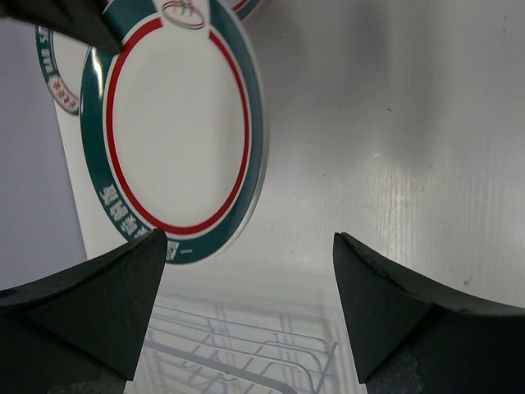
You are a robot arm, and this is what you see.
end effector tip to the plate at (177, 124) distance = 135 mm
